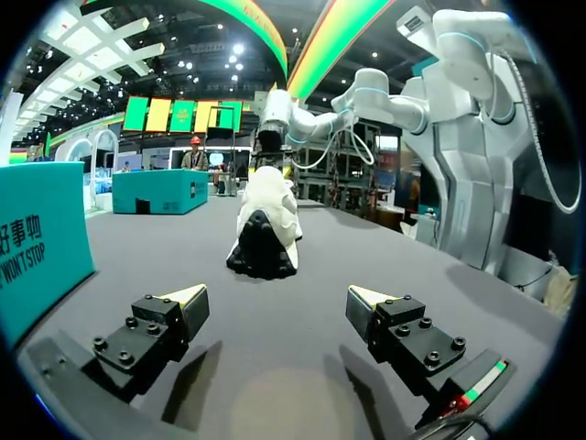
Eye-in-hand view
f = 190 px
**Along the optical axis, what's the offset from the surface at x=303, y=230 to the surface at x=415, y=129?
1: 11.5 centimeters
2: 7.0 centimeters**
1

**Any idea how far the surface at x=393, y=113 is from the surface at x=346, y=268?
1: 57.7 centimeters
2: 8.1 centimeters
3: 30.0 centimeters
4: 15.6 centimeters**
1

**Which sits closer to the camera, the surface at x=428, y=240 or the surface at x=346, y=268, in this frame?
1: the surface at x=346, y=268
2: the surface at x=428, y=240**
1

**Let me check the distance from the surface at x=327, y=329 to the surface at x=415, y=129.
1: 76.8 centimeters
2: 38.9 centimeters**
1

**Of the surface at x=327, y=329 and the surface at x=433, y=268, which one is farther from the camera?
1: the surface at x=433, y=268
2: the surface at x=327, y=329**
1

